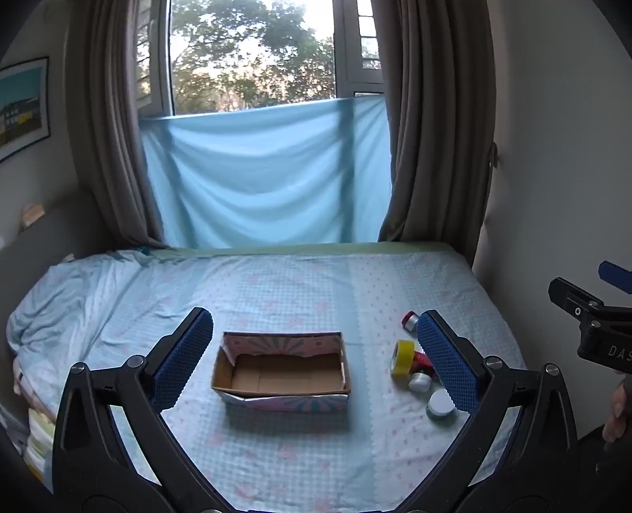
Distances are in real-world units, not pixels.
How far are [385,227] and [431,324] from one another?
40.26 inches

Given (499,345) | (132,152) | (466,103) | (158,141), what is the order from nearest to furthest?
(499,345), (466,103), (132,152), (158,141)

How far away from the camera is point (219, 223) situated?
4.117 ft

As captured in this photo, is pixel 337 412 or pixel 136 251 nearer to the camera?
pixel 337 412

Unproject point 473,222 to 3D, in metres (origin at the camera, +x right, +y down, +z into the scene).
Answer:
(0.711, -0.088, 0.943)

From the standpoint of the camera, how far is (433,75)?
65.3 centimetres

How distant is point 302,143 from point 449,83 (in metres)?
0.694

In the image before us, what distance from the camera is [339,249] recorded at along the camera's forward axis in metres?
1.016

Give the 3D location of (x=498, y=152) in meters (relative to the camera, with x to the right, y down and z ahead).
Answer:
(0.768, -0.379, 0.766)

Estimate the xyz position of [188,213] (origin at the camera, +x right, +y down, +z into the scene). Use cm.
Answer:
(-72.3, -16.1, 122.7)

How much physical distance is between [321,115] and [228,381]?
3.456 feet

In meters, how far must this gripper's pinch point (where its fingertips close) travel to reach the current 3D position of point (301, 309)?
0.663

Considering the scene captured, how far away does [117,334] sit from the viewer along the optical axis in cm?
63.2

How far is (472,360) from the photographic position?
0.070m

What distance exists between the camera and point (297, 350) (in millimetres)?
599

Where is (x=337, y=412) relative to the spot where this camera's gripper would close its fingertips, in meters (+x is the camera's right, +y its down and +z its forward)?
(0.049, 0.370, 0.340)

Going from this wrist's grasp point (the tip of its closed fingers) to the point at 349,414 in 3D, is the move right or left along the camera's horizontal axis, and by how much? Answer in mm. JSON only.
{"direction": "right", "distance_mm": 77}

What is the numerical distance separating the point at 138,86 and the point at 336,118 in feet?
3.606

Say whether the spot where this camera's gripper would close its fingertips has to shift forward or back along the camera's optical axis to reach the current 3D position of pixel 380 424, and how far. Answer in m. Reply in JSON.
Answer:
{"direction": "forward", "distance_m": 0.302}

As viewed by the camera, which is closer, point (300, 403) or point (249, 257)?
point (300, 403)

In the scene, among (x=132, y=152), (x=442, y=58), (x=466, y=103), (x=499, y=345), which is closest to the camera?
(x=499, y=345)

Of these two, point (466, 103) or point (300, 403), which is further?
point (466, 103)

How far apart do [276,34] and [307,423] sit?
1422 millimetres

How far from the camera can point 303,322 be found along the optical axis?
0.720 metres

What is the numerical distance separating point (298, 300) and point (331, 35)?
1.133 m

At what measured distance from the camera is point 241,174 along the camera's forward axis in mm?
1113

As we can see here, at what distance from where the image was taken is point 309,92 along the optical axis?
95.3cm
